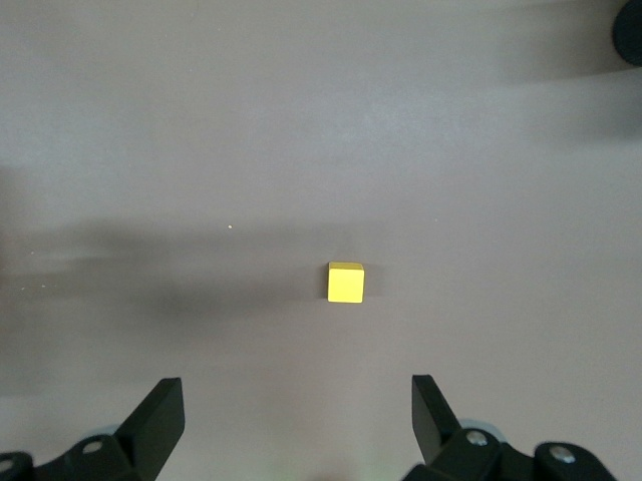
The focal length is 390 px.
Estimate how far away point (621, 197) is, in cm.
56.6
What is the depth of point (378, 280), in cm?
59.5
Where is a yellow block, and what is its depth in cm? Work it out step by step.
Pixel: (346, 282)
Endpoints: (327, 282), (364, 282)
Span in pixels = 364 - 327 = 37 px
Actual span: about 5.2 cm
Depth = focal length * actual span / span in pixels = 390 * 5.2 / 37 = 54.8 cm
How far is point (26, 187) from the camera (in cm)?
57.5
